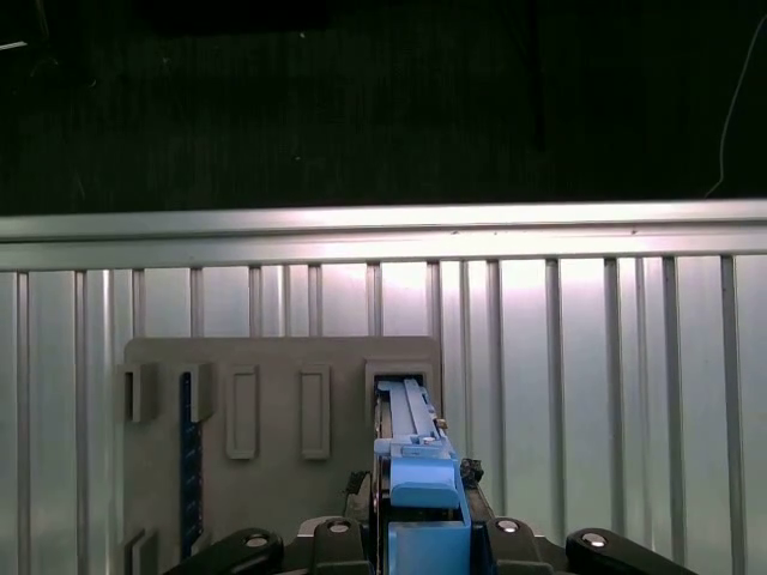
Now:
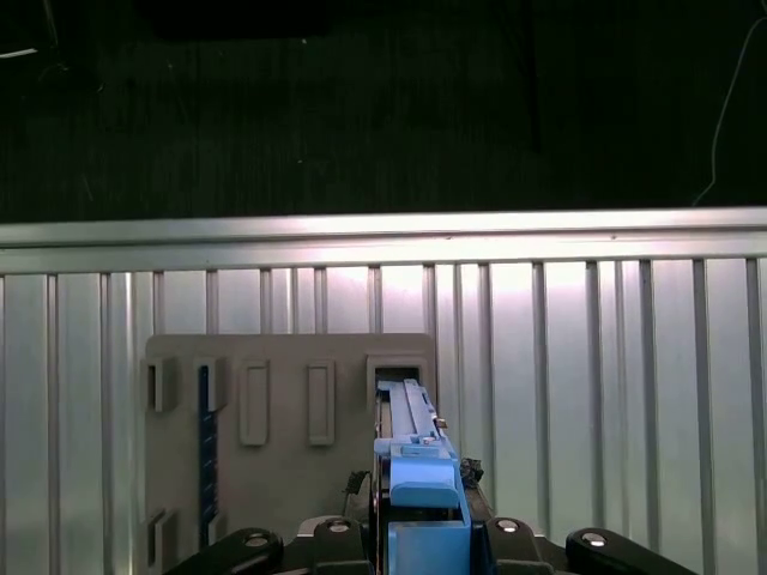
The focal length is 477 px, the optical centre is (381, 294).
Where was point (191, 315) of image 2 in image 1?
[174, 317]
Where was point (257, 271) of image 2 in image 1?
[245, 268]
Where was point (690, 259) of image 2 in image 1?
[718, 255]
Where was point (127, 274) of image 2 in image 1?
[105, 272]
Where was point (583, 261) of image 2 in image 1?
[601, 258]
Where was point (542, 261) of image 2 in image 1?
[556, 258]
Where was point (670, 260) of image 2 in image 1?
[696, 256]
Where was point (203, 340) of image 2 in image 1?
[186, 344]
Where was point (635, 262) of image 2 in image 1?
[658, 259]
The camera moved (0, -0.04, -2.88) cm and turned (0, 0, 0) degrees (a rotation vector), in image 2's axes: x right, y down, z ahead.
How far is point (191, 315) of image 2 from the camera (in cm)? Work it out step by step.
Match in image 1: (174, 317)
Lens distortion: small
Without the rotation = (174, 317) rotated by (0, 0, 0) degrees = (174, 317)
Disparity in x = 174 − 191 = -17 px
Pixels from centre = 174 − 381 = -207 px
Depth = (focal length × move right − pixels from centre × move ahead) / disparity = (477 × 0 − (-207) × (-2.88)) / (-17) = (0 − 596.16) / (-17) = -596.16 / (-17) = 35.1 cm
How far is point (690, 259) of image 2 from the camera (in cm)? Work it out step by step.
Match in image 1: (718, 255)
Lens distortion: small
Without the rotation = (718, 255) rotated by (0, 0, 0) degrees = (718, 255)
Disparity in x = 718 − 690 = 28 px
Pixels from centre = 718 − 381 = 337 px
Depth = (focal length × move right − pixels from centre × move ahead) / disparity = (477 × 0 − 337 × (-2.88)) / 28 = (0 − (-970.56)) / 28 = 970.56 / 28 = 34.7 cm
